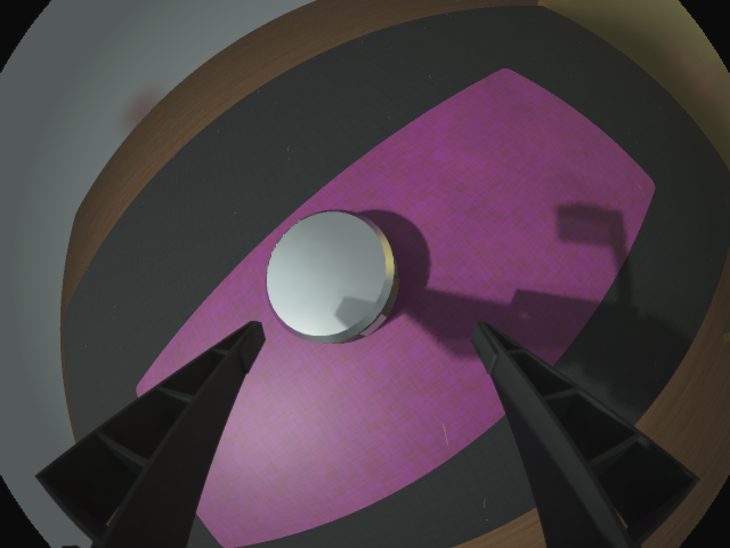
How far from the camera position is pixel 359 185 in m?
0.202

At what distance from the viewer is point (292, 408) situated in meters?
0.167

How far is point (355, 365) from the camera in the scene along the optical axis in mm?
166

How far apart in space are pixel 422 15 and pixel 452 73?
254.6cm

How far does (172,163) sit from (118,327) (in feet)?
0.871

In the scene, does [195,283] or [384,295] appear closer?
[384,295]

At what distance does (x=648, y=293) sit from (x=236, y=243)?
373 millimetres

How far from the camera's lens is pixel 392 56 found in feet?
0.836

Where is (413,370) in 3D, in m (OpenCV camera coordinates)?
(0.031, 0.062, 0.156)

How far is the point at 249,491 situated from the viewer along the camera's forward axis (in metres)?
0.153

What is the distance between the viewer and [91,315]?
28.7cm

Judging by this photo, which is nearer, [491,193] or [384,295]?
[384,295]

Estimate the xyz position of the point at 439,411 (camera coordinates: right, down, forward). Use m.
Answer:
(0.048, 0.088, 0.145)

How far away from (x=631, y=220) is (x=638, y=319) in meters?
0.086

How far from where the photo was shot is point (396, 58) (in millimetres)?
252

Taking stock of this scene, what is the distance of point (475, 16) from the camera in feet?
0.865

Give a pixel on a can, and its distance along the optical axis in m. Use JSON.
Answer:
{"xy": [332, 277], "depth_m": 0.148}

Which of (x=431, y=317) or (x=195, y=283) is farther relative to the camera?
(x=195, y=283)
